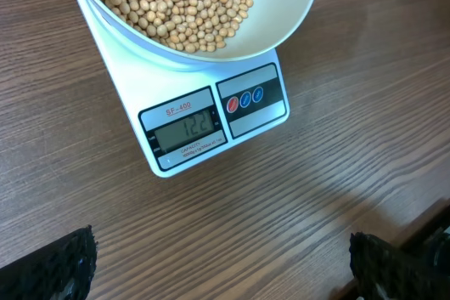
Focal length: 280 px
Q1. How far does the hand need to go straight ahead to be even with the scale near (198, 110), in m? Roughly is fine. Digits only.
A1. 0.16

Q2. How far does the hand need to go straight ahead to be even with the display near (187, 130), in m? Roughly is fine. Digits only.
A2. 0.15

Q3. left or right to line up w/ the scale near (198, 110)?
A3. left

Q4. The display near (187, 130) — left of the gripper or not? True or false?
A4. true

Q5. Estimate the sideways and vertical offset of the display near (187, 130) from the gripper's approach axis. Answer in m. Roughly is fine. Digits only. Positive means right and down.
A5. -0.04, 0.02

